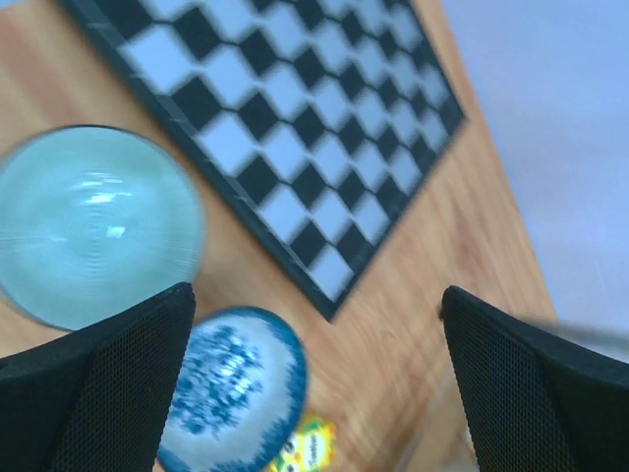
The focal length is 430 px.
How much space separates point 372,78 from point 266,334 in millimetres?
265

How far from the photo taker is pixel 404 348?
0.474 m

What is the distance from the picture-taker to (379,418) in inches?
17.60

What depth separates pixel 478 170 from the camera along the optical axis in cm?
57.5

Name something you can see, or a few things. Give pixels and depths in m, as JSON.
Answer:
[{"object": "mint bowl", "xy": [88, 224], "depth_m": 0.226}]

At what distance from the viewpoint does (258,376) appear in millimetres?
332

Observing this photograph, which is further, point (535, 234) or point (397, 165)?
point (535, 234)

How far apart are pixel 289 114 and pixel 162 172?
0.139m

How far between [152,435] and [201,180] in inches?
9.30

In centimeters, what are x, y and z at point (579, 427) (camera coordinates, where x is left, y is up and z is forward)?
(-4.5, -3.2, 7.0)

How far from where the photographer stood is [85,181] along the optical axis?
22.5 cm

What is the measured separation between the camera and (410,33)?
452mm

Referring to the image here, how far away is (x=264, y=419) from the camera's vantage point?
0.318 metres

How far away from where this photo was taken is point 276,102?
1.130 feet

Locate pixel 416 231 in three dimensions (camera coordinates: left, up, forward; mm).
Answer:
(-118, 5, 491)

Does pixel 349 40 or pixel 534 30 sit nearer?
pixel 349 40

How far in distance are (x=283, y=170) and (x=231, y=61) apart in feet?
0.298

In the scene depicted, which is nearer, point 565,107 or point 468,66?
point 565,107
